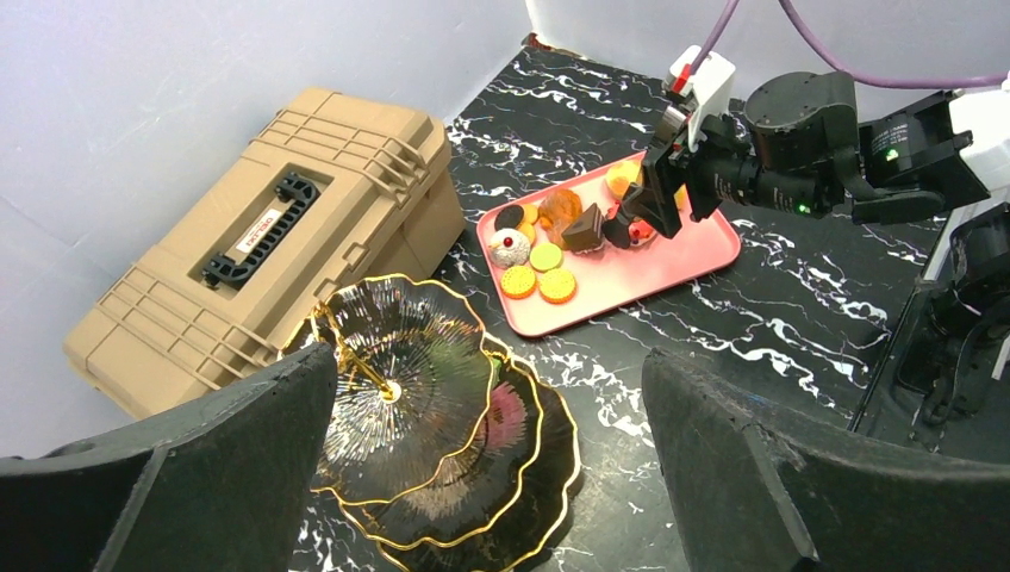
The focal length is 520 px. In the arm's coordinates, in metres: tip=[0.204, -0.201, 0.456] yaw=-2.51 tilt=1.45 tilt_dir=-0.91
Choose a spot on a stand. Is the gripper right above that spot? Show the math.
Stand: pixel (410, 417)
Going straight down, the gripper lands at: (582, 543)
Gap right in the image ≈ -0.101 m
Gap up in the image ≈ 0.055 m
Image right, in the arm's axes = (cos(yaw), sin(yaw)) = (cos(-2.51), sin(-2.51)) = (-0.807, -0.590)
Image up, in the arm's axes = (-sin(yaw), cos(yaw)) = (0.590, -0.807)
Move = gap right × image right + gap up × image up = -0.101 × (-0.807, -0.590) + 0.055 × (0.590, -0.807) = (0.114, 0.015) m
New position = tip + move = (0.204, -0.201) + (0.114, 0.015) = (0.318, -0.186) m
Length of the move = √(0.114² + 0.015²) = 0.115 m
Lined up (within 0.02 m)? 0.115 ≥ 0.02, so no
